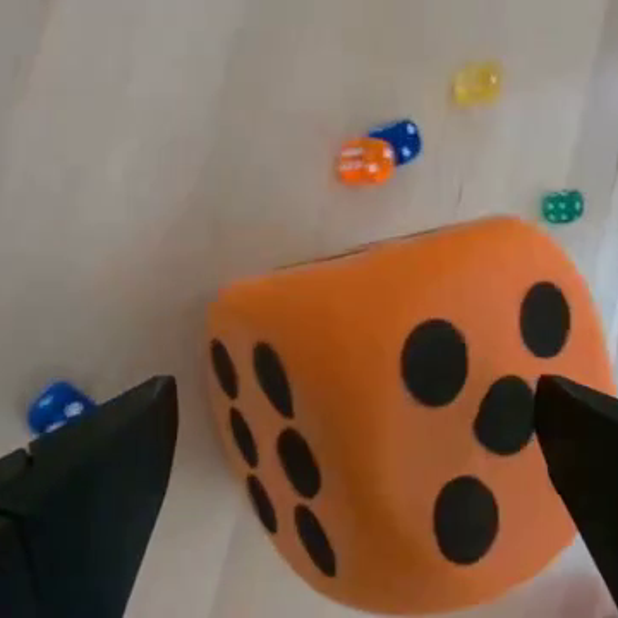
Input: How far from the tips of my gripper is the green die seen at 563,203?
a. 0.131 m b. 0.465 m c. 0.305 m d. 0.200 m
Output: d
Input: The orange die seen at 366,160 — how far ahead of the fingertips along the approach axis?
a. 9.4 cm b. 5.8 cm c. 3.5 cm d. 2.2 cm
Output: a
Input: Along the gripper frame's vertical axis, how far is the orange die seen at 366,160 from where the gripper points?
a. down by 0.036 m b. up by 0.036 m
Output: b
